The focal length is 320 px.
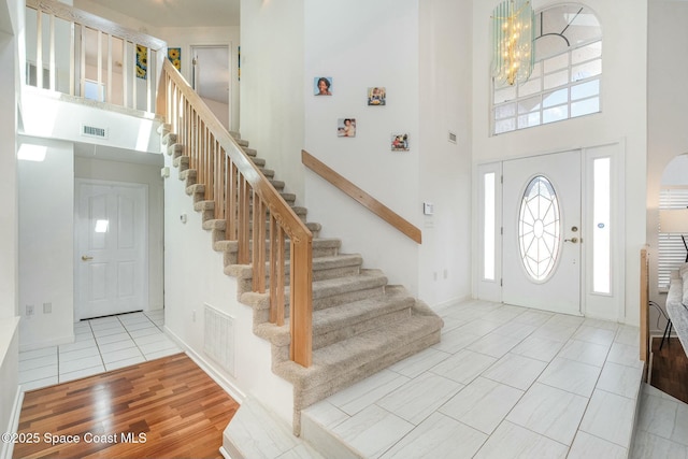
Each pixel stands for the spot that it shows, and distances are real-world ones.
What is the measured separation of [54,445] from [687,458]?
3576 mm

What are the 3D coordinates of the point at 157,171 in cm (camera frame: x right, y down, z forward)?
(-299, -93, 509)

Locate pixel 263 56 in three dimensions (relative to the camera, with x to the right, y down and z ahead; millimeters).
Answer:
(-1137, -2457, 4508)

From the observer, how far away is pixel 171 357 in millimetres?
3221

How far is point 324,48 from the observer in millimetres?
3797

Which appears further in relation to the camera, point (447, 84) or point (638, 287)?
point (447, 84)

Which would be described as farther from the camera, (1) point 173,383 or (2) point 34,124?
(2) point 34,124

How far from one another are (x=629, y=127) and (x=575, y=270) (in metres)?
1.66

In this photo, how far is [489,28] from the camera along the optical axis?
4496 mm

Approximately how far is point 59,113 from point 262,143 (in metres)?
2.21

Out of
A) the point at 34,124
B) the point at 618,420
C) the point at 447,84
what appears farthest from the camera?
the point at 447,84

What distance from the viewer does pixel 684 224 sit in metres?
3.11

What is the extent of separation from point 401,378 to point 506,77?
255cm

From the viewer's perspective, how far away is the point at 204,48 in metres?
6.46

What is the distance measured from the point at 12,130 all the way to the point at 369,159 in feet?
9.93

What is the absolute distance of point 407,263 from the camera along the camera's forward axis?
11.9ft

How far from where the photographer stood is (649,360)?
2.76m

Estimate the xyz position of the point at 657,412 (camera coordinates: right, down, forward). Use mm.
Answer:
(2063, 1203, 2090)

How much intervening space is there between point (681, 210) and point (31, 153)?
22.0 feet

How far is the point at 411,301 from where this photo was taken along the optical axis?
10.1 feet

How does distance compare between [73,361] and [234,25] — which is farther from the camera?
[234,25]

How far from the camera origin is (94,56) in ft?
21.0

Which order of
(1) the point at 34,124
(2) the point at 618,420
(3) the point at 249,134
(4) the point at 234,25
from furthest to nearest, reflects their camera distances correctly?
1. (4) the point at 234,25
2. (3) the point at 249,134
3. (1) the point at 34,124
4. (2) the point at 618,420
